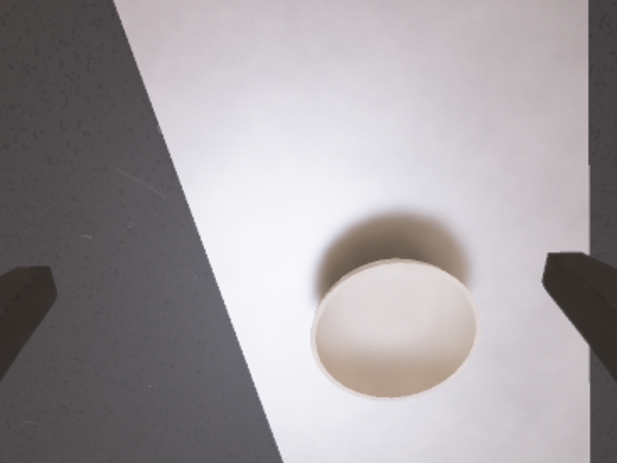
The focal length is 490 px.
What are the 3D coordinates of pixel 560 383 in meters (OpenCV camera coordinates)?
(0.164, 0.098, 0.328)

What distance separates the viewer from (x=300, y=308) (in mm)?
296

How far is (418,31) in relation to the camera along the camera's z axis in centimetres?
22.8

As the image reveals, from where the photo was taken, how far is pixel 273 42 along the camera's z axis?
0.228 meters

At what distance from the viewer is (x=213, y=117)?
9.57 inches

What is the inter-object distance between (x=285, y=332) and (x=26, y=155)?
176 millimetres

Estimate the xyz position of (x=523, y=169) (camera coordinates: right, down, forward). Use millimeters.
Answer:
(113, -33, 261)

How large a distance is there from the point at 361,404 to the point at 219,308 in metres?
0.117

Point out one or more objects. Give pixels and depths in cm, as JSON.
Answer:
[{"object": "bowl", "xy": [395, 330], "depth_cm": 30.1}]

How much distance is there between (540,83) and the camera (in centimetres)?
24.1

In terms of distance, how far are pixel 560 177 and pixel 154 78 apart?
8.51 inches

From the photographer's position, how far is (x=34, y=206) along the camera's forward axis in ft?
0.865

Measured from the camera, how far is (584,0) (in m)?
0.225

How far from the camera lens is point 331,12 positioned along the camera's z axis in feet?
0.733
